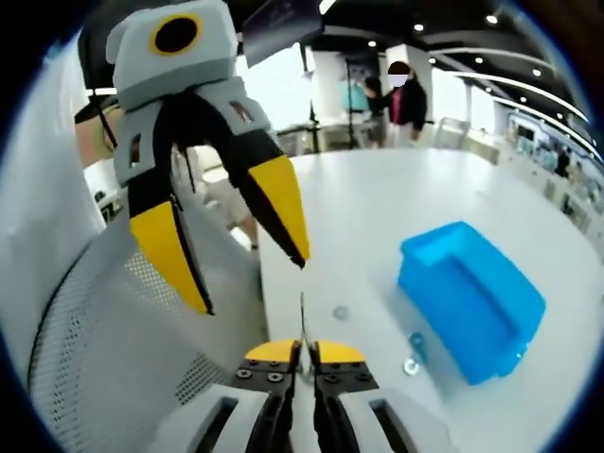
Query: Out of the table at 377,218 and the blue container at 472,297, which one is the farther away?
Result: The table
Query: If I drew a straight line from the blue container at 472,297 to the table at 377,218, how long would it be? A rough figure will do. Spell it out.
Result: Twenty centimetres
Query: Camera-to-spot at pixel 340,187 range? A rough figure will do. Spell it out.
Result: Forty-four centimetres
